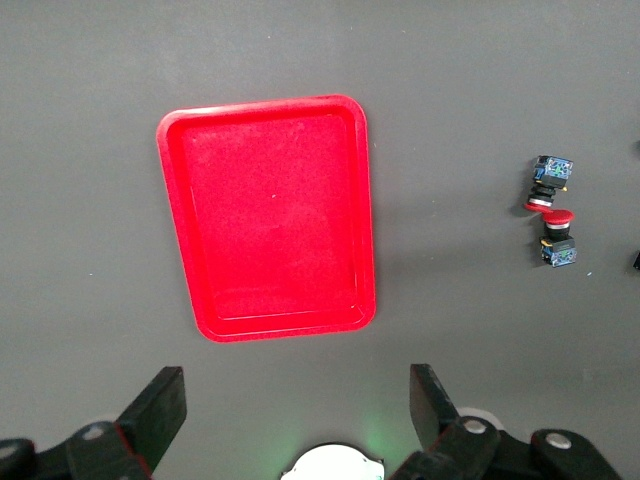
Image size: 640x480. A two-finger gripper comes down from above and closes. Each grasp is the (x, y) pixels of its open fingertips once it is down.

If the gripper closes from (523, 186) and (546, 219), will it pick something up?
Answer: No

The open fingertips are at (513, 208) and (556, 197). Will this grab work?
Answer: Yes

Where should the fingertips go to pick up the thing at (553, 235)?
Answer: [[533, 219], [560, 200]]

